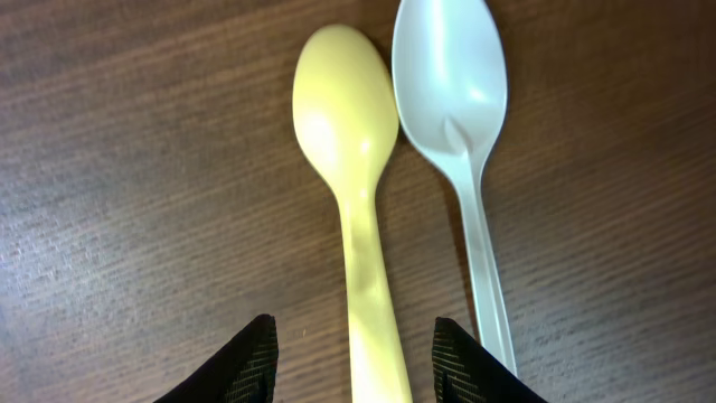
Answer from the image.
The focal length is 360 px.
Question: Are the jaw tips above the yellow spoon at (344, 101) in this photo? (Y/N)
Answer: N

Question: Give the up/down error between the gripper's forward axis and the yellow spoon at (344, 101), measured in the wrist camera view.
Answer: up by 2.0in

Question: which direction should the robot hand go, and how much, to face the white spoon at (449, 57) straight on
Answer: right by 1.2in, then up by 2.5in

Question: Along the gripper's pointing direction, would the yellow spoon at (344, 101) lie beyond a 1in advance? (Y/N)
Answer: Y

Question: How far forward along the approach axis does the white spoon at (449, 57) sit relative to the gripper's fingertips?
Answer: about 2.1in

